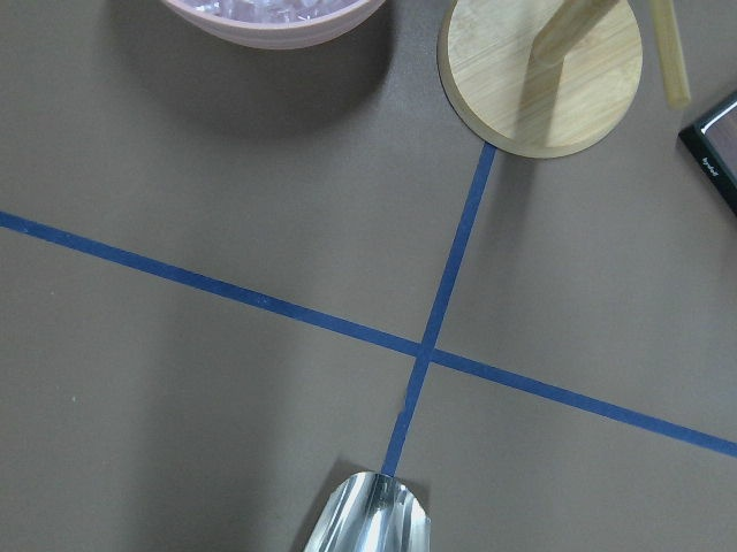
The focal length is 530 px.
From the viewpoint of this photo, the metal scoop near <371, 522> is 13.9 inches away.
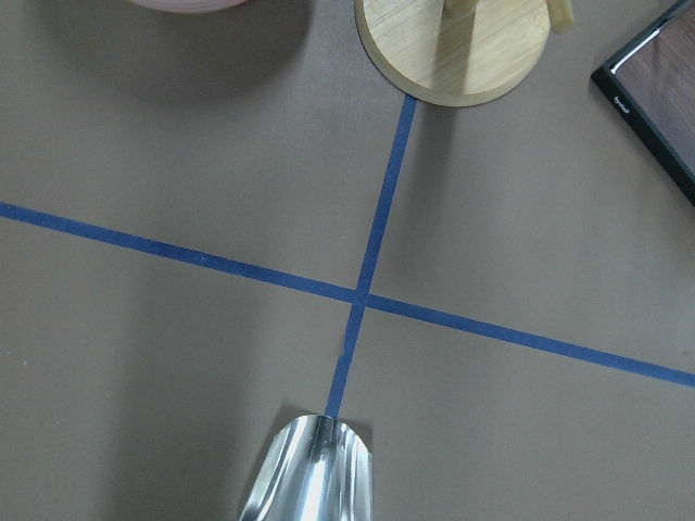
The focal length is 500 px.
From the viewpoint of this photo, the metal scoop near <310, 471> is 13.6 inches away.
